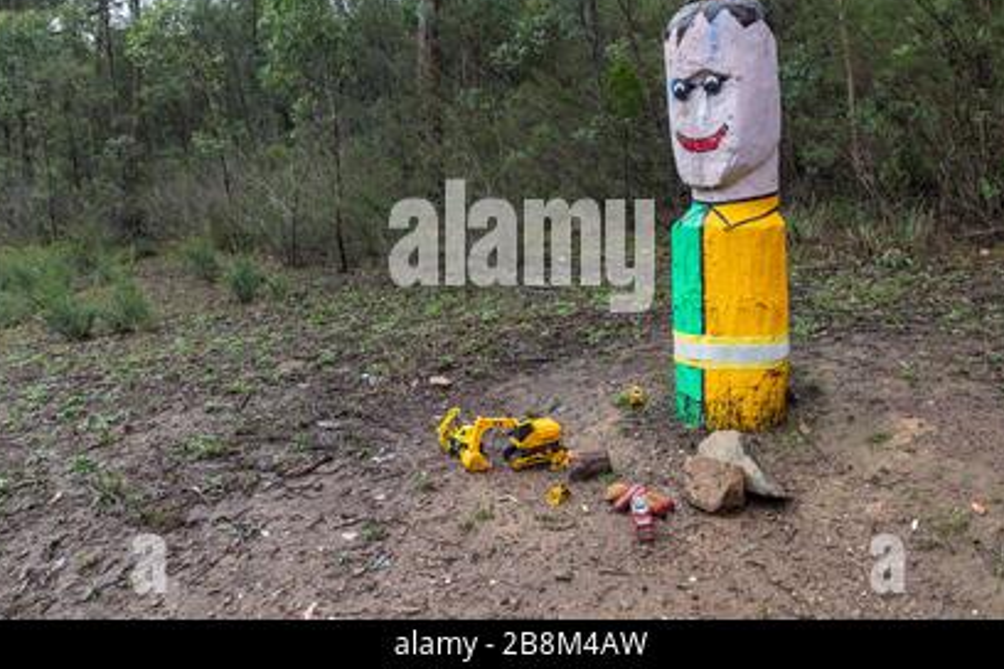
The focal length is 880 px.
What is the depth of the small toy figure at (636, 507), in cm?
315.9
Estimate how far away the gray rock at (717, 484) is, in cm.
317.7
